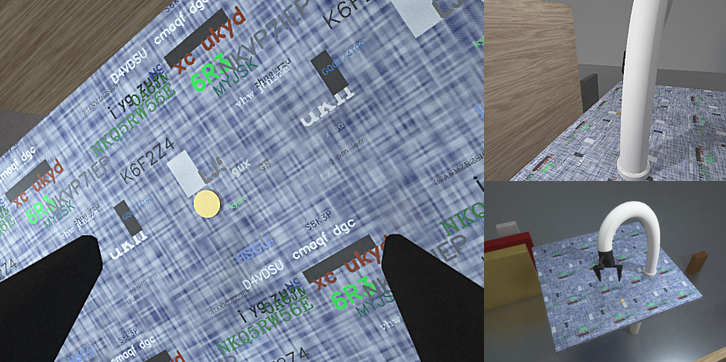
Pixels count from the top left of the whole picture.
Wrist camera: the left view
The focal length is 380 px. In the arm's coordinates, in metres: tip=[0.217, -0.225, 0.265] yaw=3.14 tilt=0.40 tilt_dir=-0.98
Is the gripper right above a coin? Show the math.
Coin: pixel (206, 204)
Where the gripper would land: (300, 200)
Gap right in the picture ≈ -0.079 m
Gap up in the picture ≈ -0.005 m
Picture right, in the arm's axes = (cos(yaw), sin(yaw)) = (cos(3.14), sin(3.14)) = (-1.000, 0.002)
Picture up, in the arm's axes = (-sin(yaw), cos(yaw)) = (-0.002, -1.000)
Move = gap right * picture right + gap up * picture up = -0.079 * (-1.000, 0.002) + (-0.005) * (-0.002, -1.000) = (0.079, 0.005) m
Target = tip + move = (0.217, -0.225) + (0.079, 0.005) = (0.296, -0.220) m
Distance to move = sqrt(0.079^2 + 0.005^2) = 0.079 m
Lined up (within 0.02 m)? 0.079 >= 0.02, so no
